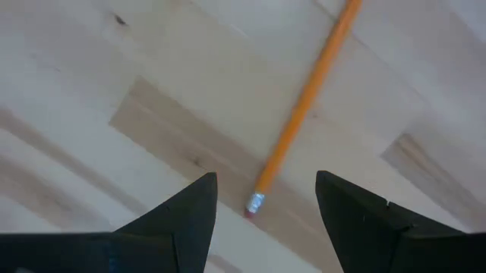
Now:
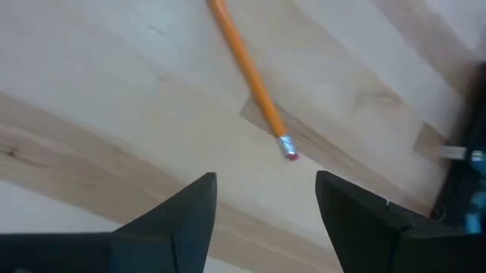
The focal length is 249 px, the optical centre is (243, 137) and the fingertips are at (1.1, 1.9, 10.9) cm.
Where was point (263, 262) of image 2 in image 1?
out of view
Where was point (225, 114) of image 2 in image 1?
[366, 155]
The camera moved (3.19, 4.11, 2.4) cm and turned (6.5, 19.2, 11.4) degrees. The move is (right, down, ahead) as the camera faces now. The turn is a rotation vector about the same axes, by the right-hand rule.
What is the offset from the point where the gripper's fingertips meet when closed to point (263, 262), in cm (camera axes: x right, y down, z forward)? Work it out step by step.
Same point in image 1: out of view, so can't triangulate
Estimated depth ~ 17.5 cm
Right of the camera = (x - centre x) * depth / focal length = (263 - 243) * 17.5 / 249 = 1.4 cm
Down from the camera = (y - centre y) * depth / focal length = (262 - 137) * 17.5 / 249 = 8.8 cm
From the fingertips = (right, down, depth) - fingertips = (1.4, 8.8, 17.5) - (1.1, 1.9, 10.9) = (0.3, 6.9, 6.6) cm
If I closed now, would that point be between the fingertips? no
